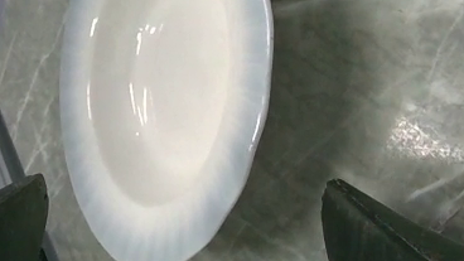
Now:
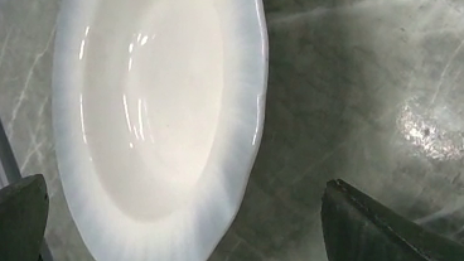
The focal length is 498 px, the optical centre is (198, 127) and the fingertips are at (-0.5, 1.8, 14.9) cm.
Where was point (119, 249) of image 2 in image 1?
[126, 233]
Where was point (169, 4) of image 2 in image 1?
out of view
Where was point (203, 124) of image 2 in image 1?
[208, 110]
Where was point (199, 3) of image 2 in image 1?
out of view
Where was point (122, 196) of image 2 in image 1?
[129, 182]
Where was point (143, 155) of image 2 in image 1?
[149, 143]
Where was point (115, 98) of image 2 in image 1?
[122, 88]
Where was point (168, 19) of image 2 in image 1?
[175, 11]
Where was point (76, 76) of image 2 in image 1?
[83, 68]
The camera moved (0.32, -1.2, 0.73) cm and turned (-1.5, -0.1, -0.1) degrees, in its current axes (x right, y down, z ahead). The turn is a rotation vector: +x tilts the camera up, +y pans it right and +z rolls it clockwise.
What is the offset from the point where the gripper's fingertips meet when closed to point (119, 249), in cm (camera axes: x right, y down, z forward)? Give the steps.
Same point in image 1: (126, 233)
Lens distortion: small
Without the rotation = (126, 233) rotated by (1.5, 0.1, 0.1) degrees = (127, 219)
Shift in y = 219 - 249 = -30 px
Pixels from centre = 219 - 127 = 92 px
Depth = (focal length * move down - pixels from centre * move ahead) / shift = (498 * (-1.2) - 92 * 0.73) / (-30) = (-597.6 - 67.16) / (-30) = -664.76 / (-30) = 22.2 cm
Right of the camera = (x - centre x) * depth / focal length = (119 - 198) * 22.2 / 498 = -3.5 cm
Down from the camera = (y - centre y) * depth / focal length = (249 - 127) * 22.2 / 498 = 5.4 cm
Offset = (right, down, depth) - fingertips = (-3.5, 5.4, 22.2) - (-0.5, 1.8, 14.9) = (-3.0, 3.6, 7.3) cm
Is that point where the fingertips would close? no
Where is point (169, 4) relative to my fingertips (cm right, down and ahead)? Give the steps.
Same point in image 1: out of view, so can't triangulate
Estimated depth: about 24.2 cm
Right of the camera = (x - centre x) * depth / focal length = (169 - 198) * 24.2 / 498 = -1.4 cm
Down from the camera = (y - centre y) * depth / focal length = (4 - 127) * 24.2 / 498 = -6.0 cm
Offset = (right, down, depth) - fingertips = (-1.4, -6.0, 24.2) - (-0.5, 1.8, 14.9) = (-0.9, -7.8, 9.3) cm
Is that point where the fingertips would close? no
